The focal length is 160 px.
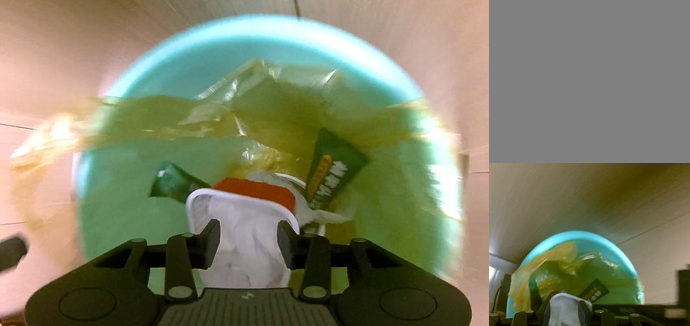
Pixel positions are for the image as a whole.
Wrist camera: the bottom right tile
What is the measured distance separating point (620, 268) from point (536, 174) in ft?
0.936

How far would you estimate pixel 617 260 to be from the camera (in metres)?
0.391

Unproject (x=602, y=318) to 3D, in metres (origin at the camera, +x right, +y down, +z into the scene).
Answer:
(0.009, 0.044, 0.089)

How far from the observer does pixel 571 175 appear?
0.278 metres

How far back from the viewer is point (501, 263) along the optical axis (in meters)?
0.659

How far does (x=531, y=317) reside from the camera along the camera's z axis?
0.088 meters

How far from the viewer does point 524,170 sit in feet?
0.864

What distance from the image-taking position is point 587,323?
0.097 metres

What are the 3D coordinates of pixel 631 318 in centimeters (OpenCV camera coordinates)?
(2.7, 4.3, 8.9)

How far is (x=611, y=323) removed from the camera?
0.272 ft

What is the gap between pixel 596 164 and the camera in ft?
0.836

